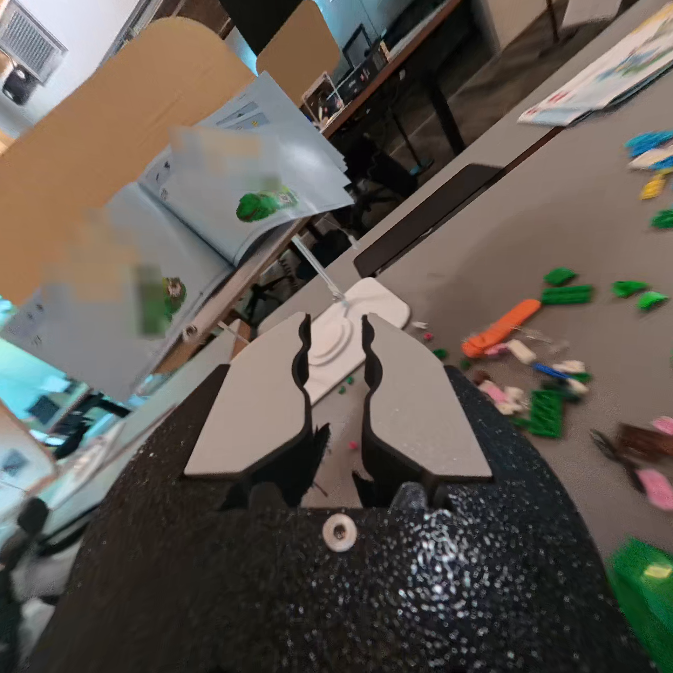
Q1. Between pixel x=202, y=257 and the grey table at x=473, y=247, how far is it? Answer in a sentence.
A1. A string stretched from the grey table at x=473, y=247 to pixel x=202, y=257 would measure 0.311 m.

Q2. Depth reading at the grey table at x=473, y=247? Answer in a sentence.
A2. Measured from the camera, the grey table at x=473, y=247 is 0.345 m away.

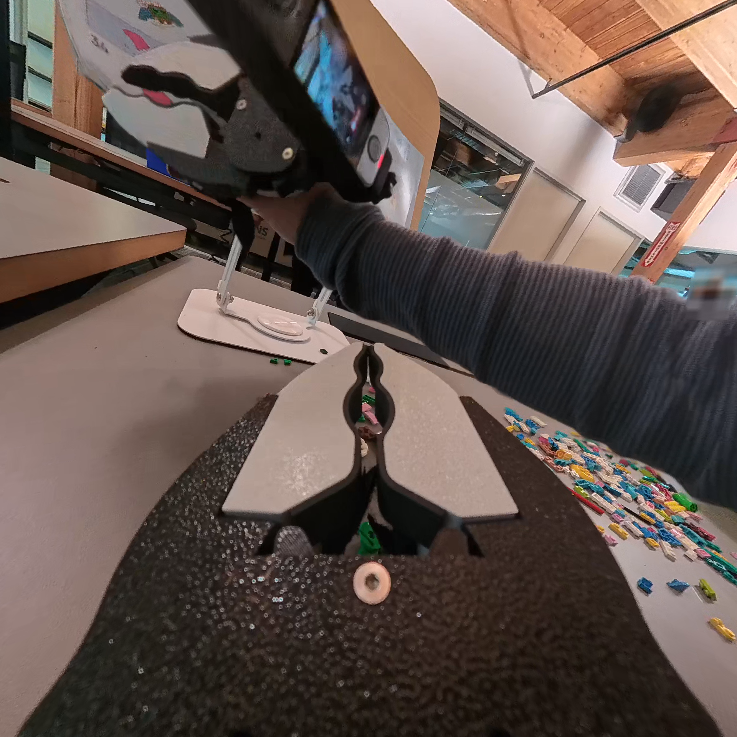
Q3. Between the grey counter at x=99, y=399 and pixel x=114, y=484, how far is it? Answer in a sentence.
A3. A string stretched from pixel x=114, y=484 to the grey counter at x=99, y=399 would measure 0.073 m.

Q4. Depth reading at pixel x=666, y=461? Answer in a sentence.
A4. Measured from the camera, pixel x=666, y=461 is 0.179 m away.

